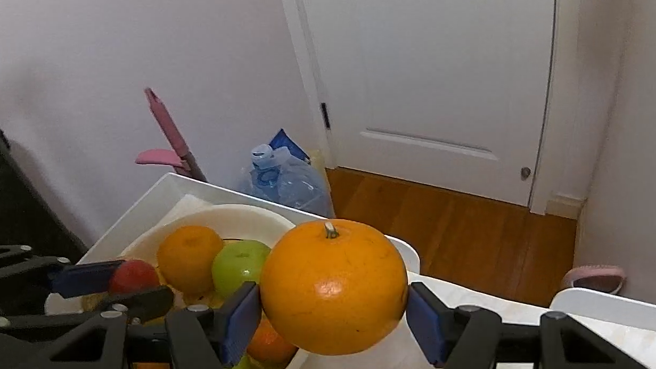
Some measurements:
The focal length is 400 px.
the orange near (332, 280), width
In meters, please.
0.050 meters.

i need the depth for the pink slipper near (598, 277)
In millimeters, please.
527 millimeters.

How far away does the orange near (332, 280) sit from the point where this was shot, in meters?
0.122 meters.

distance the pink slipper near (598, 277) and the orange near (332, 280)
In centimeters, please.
60.4 centimeters.

